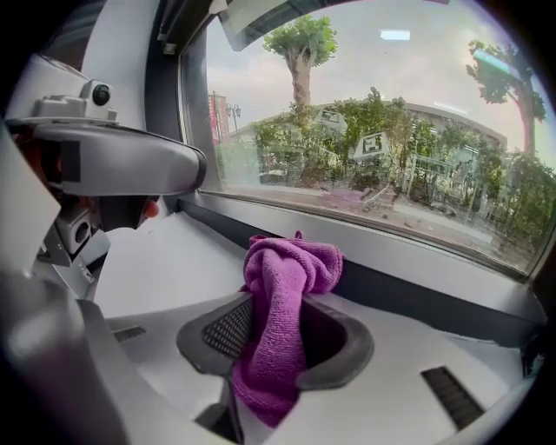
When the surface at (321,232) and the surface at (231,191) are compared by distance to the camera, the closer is the surface at (321,232).
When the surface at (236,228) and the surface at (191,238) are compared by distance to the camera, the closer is the surface at (236,228).
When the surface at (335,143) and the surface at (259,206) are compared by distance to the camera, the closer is the surface at (335,143).
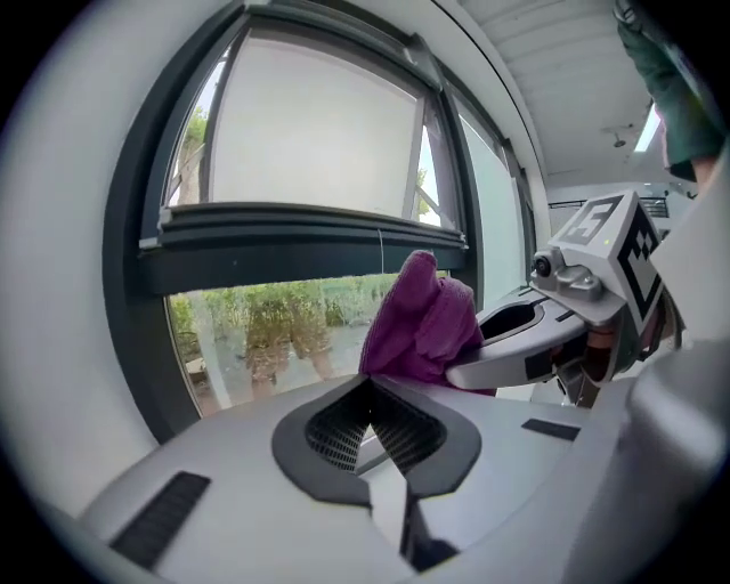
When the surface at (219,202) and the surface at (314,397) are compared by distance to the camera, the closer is the surface at (314,397).
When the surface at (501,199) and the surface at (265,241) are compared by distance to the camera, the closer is the surface at (265,241).
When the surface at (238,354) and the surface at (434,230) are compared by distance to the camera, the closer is the surface at (238,354).
